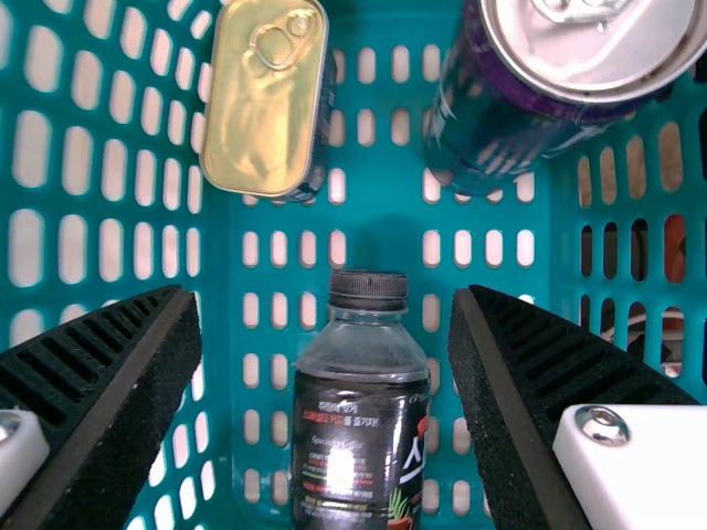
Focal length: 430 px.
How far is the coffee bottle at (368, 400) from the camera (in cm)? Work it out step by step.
Actual size ≈ 6.2 cm
Opposite edges: (293, 399), (428, 402)
Size in pixels = √((428 − 293)² + (402 − 399)²) = 135 px
Depth = focal length × actual size / size in pixels = 430 × 6.2 / 135 = 19.7 cm
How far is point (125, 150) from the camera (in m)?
0.185
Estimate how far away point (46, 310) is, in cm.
15.0
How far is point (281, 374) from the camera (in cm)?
26.4
